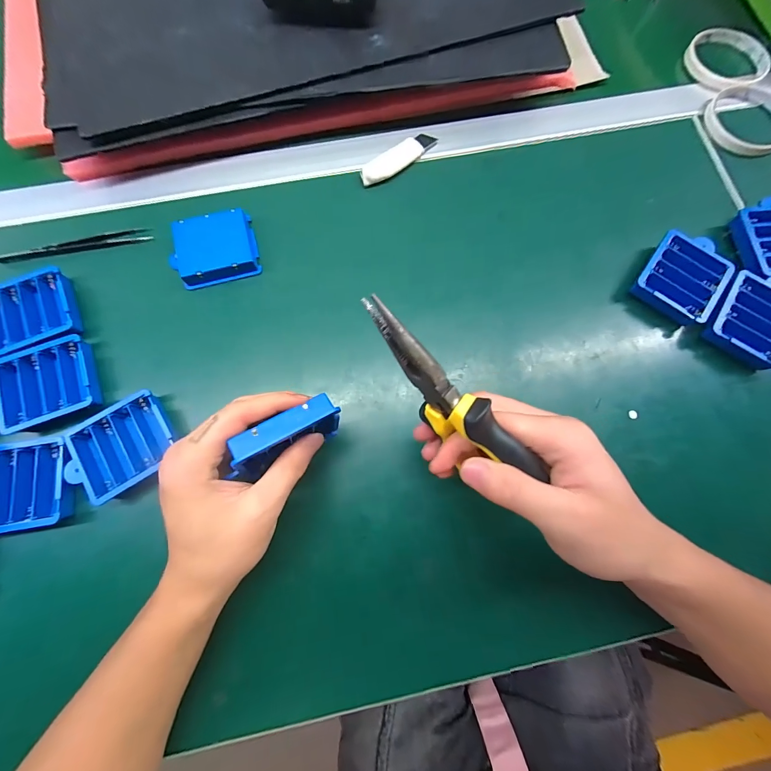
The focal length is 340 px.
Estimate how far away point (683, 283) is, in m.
0.29
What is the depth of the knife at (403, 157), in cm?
32.9
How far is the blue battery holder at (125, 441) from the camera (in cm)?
26.4
